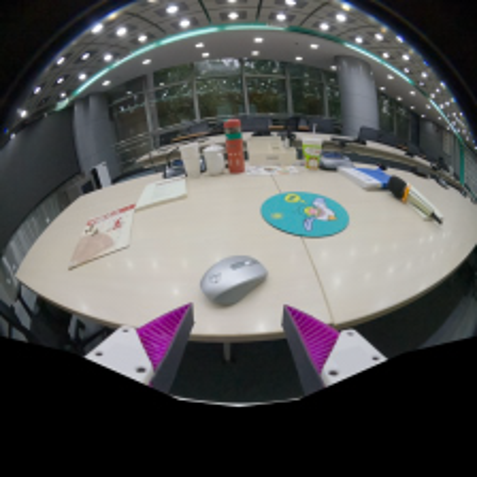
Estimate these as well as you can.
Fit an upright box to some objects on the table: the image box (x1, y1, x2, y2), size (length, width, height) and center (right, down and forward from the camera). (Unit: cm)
1. silver computer mouse: [200, 256, 268, 307], [8.7, 5.2, 3.4], [-0.7, 6.0, 25.9] cm

